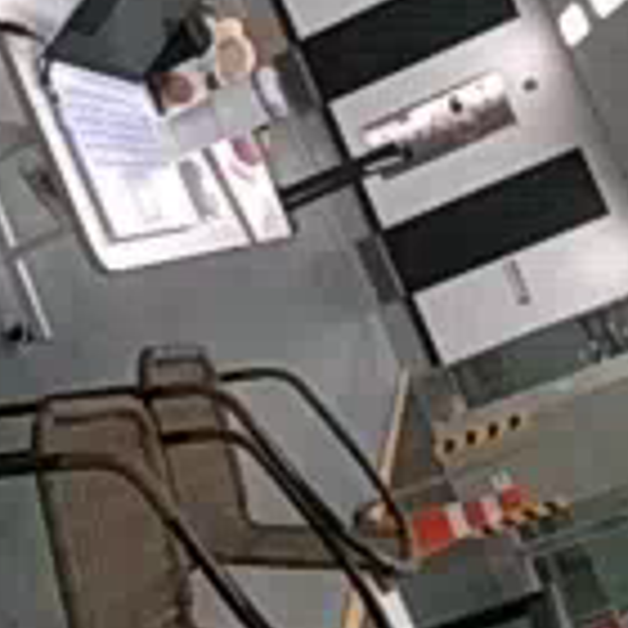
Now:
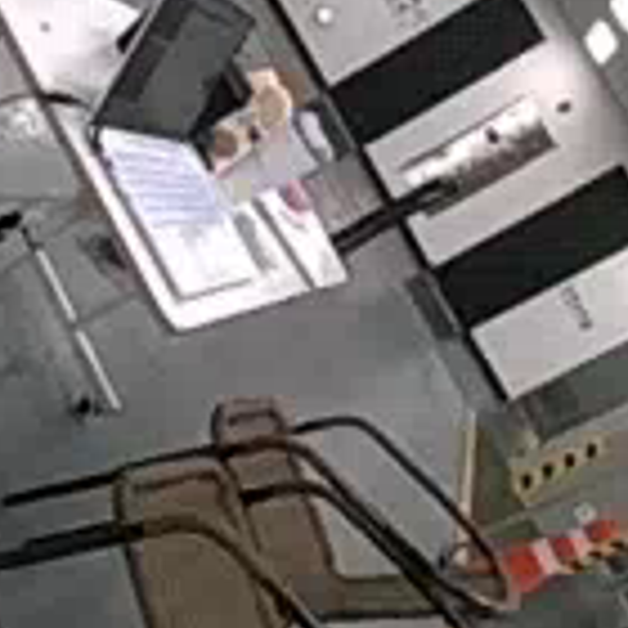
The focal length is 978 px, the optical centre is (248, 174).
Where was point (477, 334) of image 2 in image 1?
[419, 299]
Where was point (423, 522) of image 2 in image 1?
[340, 479]
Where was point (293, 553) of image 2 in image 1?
[207, 496]
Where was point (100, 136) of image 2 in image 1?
[51, 70]
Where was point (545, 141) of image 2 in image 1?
[506, 116]
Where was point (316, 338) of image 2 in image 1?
[256, 289]
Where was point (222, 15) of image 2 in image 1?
out of view
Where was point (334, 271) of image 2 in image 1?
[276, 226]
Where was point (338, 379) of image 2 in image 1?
[273, 331]
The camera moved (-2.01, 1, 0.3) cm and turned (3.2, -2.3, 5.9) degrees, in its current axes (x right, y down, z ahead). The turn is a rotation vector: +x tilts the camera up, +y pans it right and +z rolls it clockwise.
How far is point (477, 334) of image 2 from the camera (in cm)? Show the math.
Same point in image 1: (419, 299)
Lens distortion: small
Corrected for the turn = (419, 299) rotated by (-3.2, 2.3, -5.9) degrees = (476, 335)
Parallax in x = 476 - 477 = -1 px, too small to triangulate
Depth by eye ~ 946.7 cm
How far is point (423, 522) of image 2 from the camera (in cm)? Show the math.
Same point in image 1: (340, 479)
Lens distortion: small
Corrected for the turn = (340, 479) rotated by (-3.2, 2.3, -5.9) degrees = (416, 528)
Parallax in x = 416 - 423 = -7 px, too small to triangulate
Depth by eye ~ 495.0 cm
